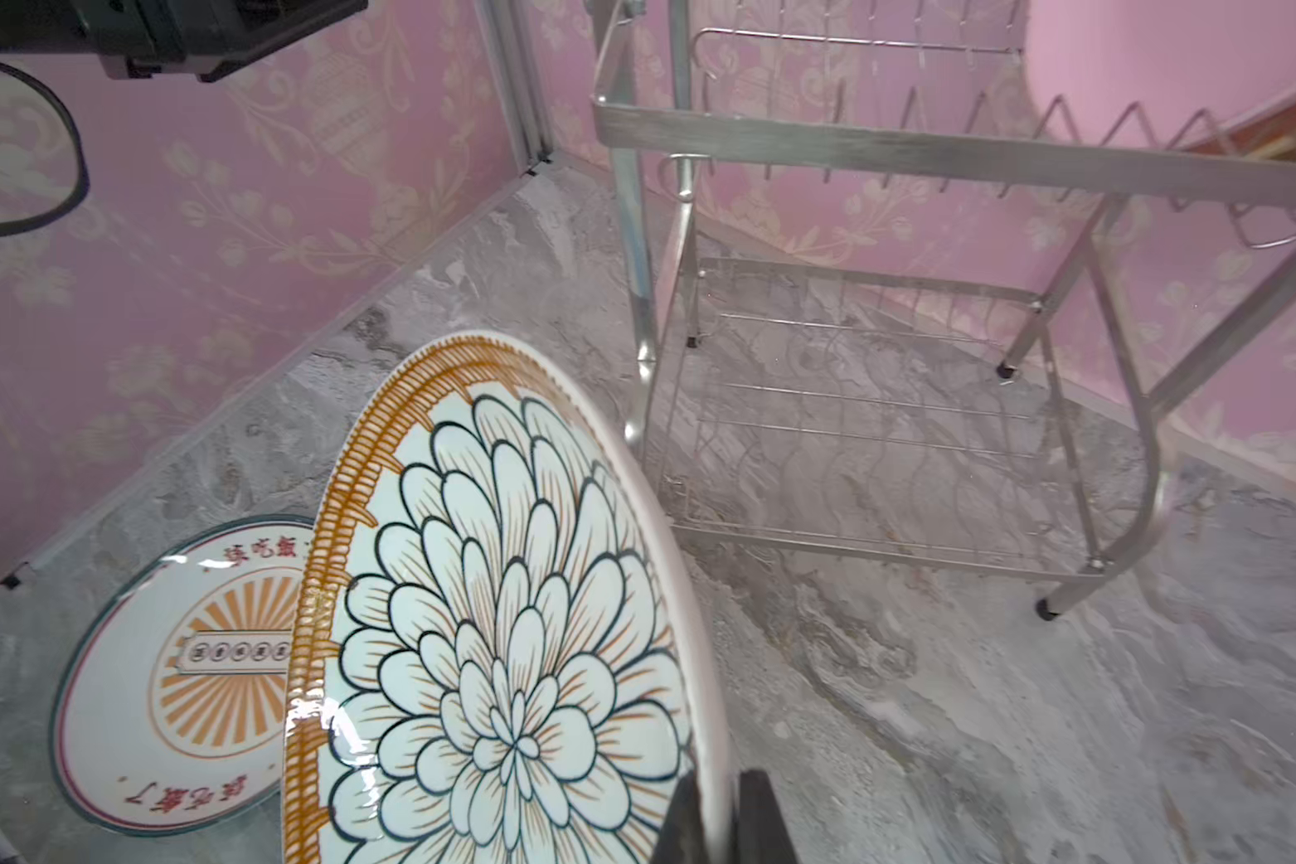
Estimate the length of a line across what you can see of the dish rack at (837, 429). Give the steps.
Real span ≈ 32.8 cm
Edges: (1050, 102), (1050, 618)
Span in pixels = 618 − 102 = 516 px
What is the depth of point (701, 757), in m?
0.081
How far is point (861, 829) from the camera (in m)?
0.364
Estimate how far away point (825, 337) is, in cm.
56.9
